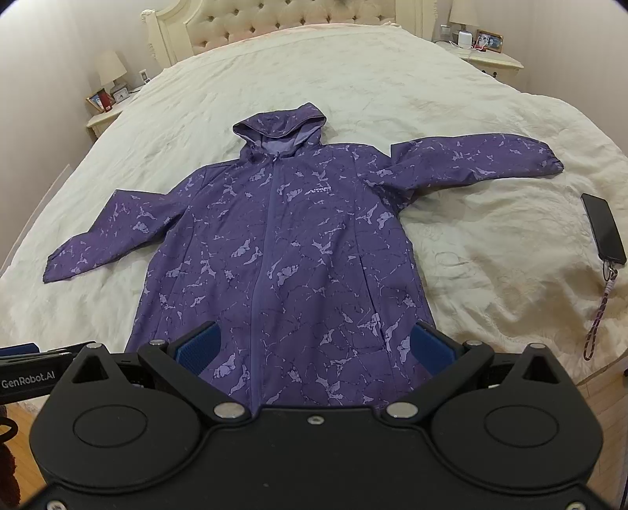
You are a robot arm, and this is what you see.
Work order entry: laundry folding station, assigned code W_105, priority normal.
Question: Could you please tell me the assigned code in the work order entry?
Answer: W_105

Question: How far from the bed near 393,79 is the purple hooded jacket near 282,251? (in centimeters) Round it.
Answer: approx. 76 cm

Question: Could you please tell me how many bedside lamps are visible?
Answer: Two lamps

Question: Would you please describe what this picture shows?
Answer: A purple patterned hooded jacket is spread out on a bed with a cream cover, with a black phone on a strap lying to the right and a black gripper in the foreground.

